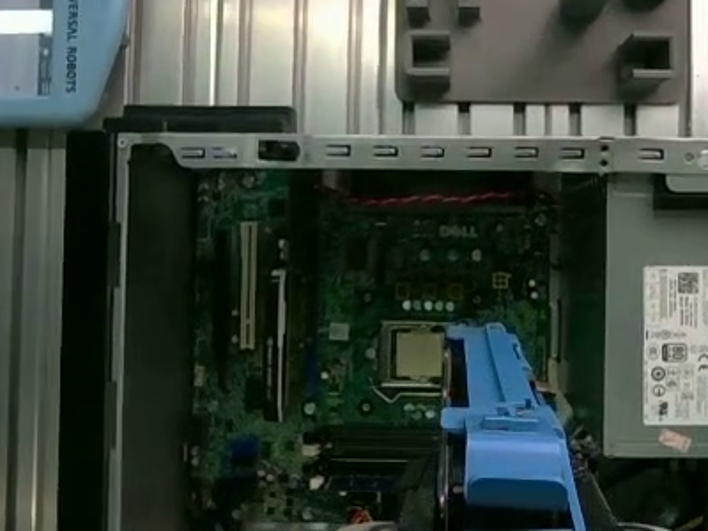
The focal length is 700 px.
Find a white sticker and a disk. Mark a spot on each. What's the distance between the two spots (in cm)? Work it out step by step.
White sticker: pixel (687, 314), depth: about 34.3 cm
Disk: pixel (501, 438), depth: about 14.0 cm
Gap in the image plane: about 10.5 cm
Depth gap = 34.3 - 14.0 = 20.3 cm
Total distance = sqrt(gap in the image plane^2 + depth gap^2) = sqrt(10.5^2 + 20.3^2) = 22.9 cm
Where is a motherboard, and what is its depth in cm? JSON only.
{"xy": [406, 314], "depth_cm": 47.9}
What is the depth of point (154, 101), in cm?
49.6
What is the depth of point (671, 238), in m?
0.344
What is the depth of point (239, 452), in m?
0.472
